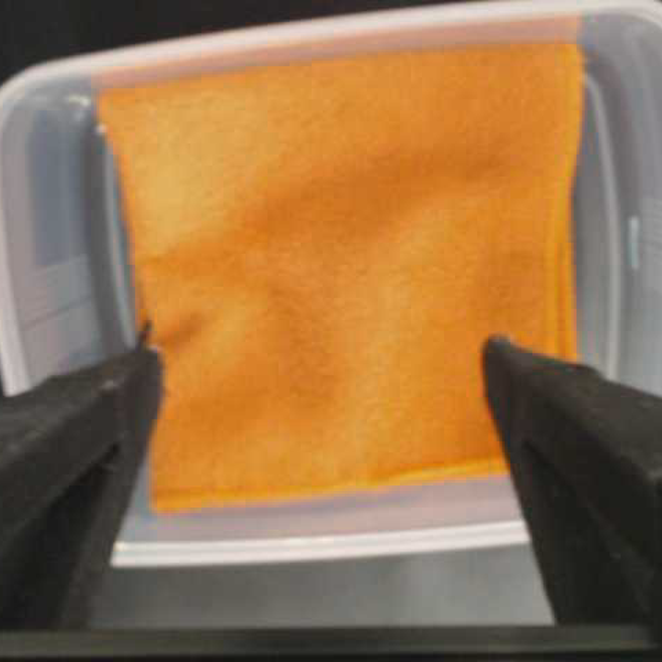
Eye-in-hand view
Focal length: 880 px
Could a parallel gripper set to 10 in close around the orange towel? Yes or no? yes
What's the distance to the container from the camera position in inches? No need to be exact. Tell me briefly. The container is at a depth of 11 in.
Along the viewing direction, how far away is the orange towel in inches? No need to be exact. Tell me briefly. The depth at the orange towel is 12 in.
